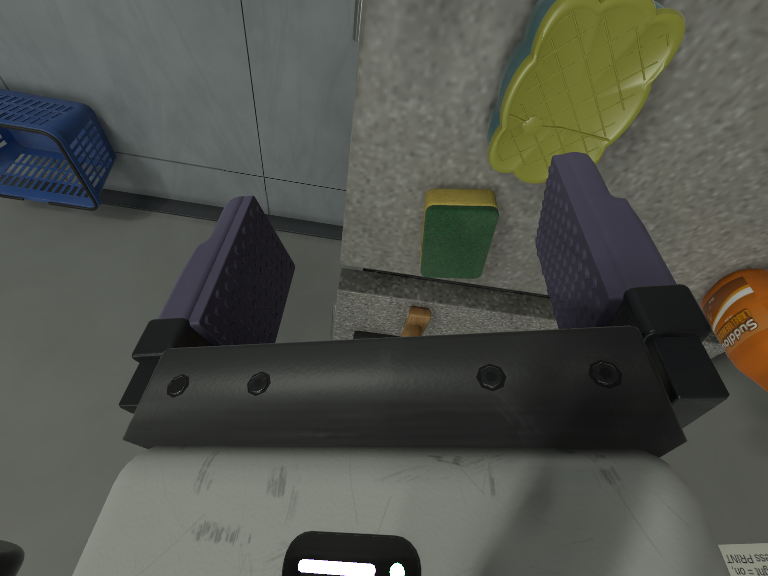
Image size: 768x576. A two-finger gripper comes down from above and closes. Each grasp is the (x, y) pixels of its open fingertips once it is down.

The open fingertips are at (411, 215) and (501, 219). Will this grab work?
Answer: Yes

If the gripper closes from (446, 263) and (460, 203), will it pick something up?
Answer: No

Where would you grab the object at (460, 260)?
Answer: [[411, 229], [496, 231]]

